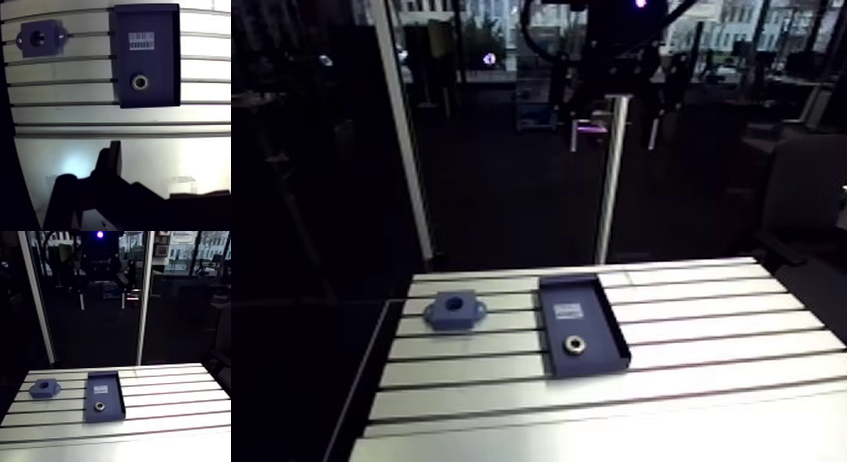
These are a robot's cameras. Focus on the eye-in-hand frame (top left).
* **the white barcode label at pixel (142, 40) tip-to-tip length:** 52 millimetres
